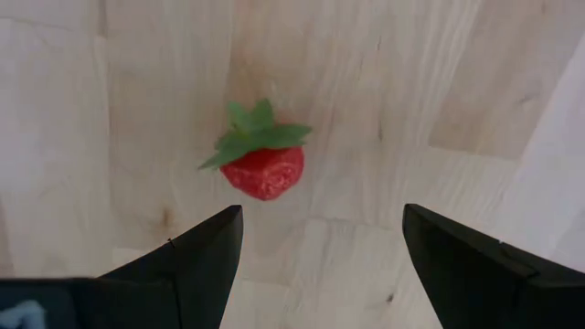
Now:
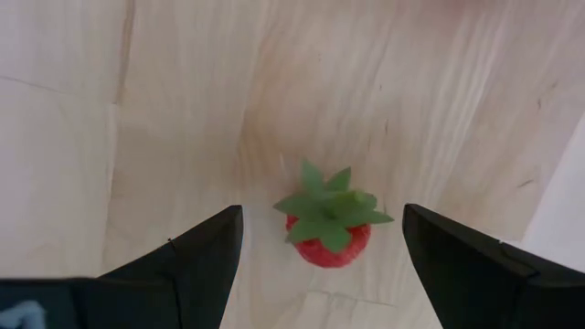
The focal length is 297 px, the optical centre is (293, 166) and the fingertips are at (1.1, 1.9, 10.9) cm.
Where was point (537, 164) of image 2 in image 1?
[539, 76]
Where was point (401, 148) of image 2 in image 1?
[395, 66]
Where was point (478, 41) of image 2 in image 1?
out of view
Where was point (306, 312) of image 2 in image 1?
[307, 241]
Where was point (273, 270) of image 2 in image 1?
[272, 203]
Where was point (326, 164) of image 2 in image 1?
[319, 86]
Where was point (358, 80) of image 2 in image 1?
out of view
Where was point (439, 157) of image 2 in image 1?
[435, 75]
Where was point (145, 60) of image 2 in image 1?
out of view
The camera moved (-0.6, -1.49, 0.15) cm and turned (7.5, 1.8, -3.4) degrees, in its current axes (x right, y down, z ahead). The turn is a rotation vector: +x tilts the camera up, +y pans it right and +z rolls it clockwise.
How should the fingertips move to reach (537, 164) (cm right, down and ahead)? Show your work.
Same point in image 1: (539, 76)
Lens distortion: small
Corrected for the turn = (539, 76) rotated by (-7.5, -1.8, 3.4) degrees = (521, 132)
Shift in y = 132 - 164 = -32 px
Pixels from centre = 132 - 166 = -34 px
Depth = (focal length × move down - pixels from centre × move ahead) / shift = (297 × (-1.49) - (-34) × 0.15) / (-32) = (-442.53 - (-5.1)) / (-32) = -437.43 / (-32) = 13.7 cm
Right of the camera = (x - centre x) × depth / focal length = (537 - 293) × 13.7 / 297 = 11.3 cm
Down from the camera = (y - centre y) × depth / focal length = (164 - 166) × 13.7 / 297 = -0.1 cm
From the fingertips = (right, down, depth) - fingertips = (11.3, -0.1, 13.7) - (1.1, 1.9, 10.9) = (10.2, -2.0, 2.8) cm
Between the fingers? no
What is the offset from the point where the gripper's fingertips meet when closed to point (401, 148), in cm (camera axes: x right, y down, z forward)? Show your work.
Same point in image 1: (395, 66)
Lens distortion: small
Corrected for the turn = (395, 66) rotated by (-7.5, -1.8, 3.4) degrees = (386, 114)
Shift in y = 114 - 148 = -34 px
Pixels from centre = 114 - 166 = -52 px
Depth = (focal length × move down - pixels from centre × move ahead) / shift = (297 × (-1.49) - (-52) × 0.15) / (-34) = (-442.53 - (-7.8)) / (-34) = -434.73 / (-34) = 12.8 cm
Right of the camera = (x - centre x) × depth / focal length = (401 - 293) × 12.8 / 297 = 4.7 cm
Down from the camera = (y - centre y) × depth / focal length = (148 - 166) × 12.8 / 297 = -0.8 cm
From the fingertips = (right, down, depth) - fingertips = (4.7, -0.8, 12.8) - (1.1, 1.9, 10.9) = (3.6, -2.7, 1.9) cm
Between the fingers? no
